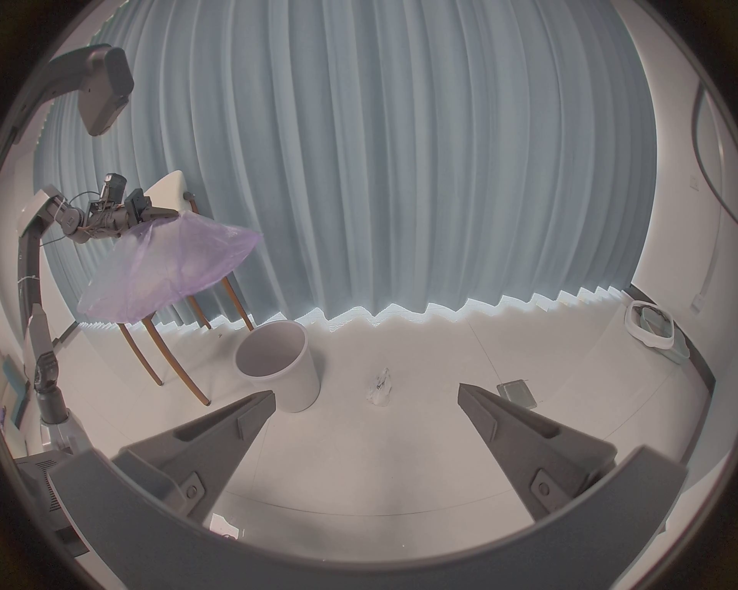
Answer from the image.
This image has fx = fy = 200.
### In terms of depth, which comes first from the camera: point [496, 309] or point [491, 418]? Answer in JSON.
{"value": "point [491, 418]"}

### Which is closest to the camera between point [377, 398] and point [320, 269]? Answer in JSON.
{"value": "point [377, 398]"}

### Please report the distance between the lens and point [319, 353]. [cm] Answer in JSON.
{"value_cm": 78.4}

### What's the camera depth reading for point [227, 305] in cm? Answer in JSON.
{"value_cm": 94.3}

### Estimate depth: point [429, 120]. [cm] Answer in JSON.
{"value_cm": 51.1}

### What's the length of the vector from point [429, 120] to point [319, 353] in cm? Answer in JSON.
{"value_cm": 94.8}

